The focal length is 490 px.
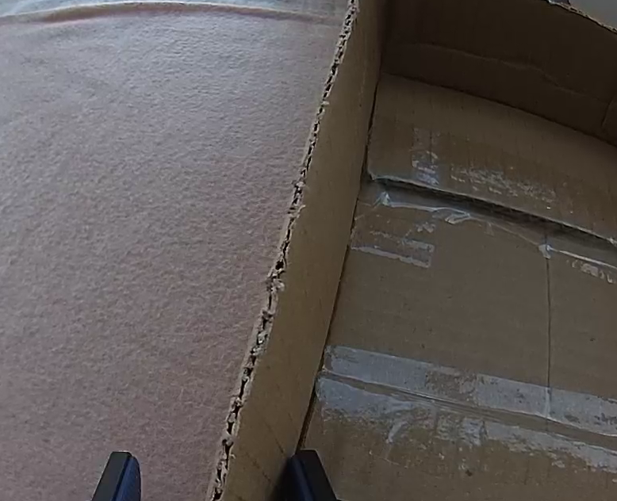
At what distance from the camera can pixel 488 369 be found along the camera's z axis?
0.483 ft

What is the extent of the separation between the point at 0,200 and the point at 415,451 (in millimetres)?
186

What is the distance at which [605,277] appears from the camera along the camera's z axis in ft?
0.57

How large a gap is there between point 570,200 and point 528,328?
0.07 m

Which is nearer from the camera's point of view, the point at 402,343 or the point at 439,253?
the point at 402,343

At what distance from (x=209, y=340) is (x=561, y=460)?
12.0cm

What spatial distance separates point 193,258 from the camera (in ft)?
0.55

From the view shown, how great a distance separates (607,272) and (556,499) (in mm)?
96

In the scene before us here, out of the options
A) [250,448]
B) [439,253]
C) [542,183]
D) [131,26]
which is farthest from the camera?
[131,26]

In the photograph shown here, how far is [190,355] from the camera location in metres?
0.15

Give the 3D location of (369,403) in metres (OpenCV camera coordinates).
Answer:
(0.019, 0.044, 0.137)

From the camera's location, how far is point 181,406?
13.6 centimetres

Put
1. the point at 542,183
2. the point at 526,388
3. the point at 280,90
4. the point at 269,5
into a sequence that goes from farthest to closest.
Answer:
the point at 269,5 > the point at 280,90 > the point at 542,183 > the point at 526,388

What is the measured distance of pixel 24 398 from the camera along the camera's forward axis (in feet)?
0.43

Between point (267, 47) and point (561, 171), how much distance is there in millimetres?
158

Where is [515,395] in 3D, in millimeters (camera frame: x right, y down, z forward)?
(68, 43, 143)

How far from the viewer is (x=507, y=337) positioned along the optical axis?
155 mm

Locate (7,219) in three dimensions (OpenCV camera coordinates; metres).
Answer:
(-0.120, -0.017, 0.172)

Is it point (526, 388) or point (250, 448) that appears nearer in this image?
point (250, 448)

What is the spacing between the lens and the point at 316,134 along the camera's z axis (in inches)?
4.54

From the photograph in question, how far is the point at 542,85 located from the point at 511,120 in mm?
27

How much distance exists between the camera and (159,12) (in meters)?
0.27

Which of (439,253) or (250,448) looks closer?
(250,448)
